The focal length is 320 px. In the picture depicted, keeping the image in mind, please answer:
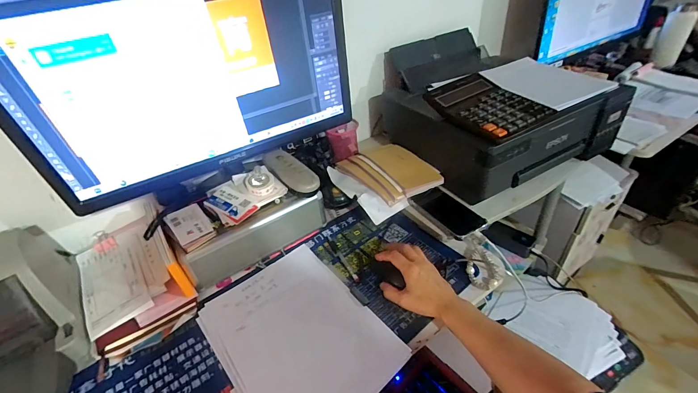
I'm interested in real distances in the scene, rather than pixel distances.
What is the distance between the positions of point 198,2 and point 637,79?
140.0 cm

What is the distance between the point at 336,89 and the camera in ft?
2.08

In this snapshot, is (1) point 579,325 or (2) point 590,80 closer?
(2) point 590,80

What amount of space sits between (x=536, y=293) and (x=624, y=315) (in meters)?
0.70

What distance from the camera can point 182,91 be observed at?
50.5cm

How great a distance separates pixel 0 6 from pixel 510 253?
1.13 metres

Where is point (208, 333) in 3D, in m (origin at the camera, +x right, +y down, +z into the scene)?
(-0.229, 0.224, 0.530)

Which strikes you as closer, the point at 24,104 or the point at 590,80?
the point at 24,104

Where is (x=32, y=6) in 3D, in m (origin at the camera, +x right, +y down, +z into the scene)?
(-0.368, -0.220, 0.378)

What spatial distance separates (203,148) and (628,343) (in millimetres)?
1119

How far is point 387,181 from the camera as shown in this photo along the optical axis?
0.70m

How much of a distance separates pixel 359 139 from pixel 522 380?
0.71 m

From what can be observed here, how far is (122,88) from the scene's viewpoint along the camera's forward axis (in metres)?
0.47

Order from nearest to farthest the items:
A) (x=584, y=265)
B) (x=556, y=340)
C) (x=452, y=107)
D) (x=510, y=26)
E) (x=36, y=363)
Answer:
1. (x=36, y=363)
2. (x=452, y=107)
3. (x=556, y=340)
4. (x=510, y=26)
5. (x=584, y=265)

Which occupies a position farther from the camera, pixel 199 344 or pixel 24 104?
pixel 199 344

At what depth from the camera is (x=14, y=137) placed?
1.418 feet

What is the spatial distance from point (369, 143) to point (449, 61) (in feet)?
1.01

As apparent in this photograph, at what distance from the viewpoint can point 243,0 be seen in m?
0.48

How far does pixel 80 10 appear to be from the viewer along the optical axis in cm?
39.7

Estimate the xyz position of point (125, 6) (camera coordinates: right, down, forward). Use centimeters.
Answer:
(-28.6, -24.2, 41.5)

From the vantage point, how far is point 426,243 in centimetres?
63.7

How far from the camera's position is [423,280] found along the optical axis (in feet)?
1.67

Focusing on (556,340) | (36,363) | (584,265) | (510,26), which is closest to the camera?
(36,363)
